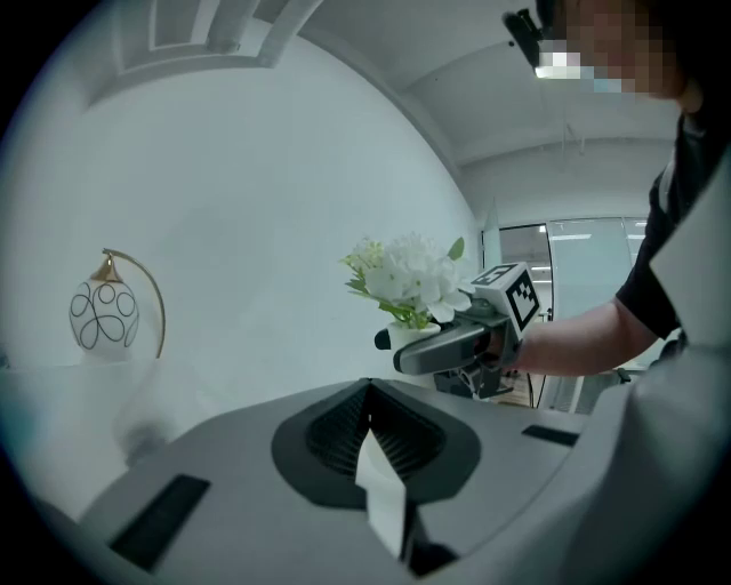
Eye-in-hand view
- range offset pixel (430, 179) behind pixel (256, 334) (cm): 67
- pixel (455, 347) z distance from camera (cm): 14
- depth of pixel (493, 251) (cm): 158
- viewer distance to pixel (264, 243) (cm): 40
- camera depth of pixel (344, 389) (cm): 9
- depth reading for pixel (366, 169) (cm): 64
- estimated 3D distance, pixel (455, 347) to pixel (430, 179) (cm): 131
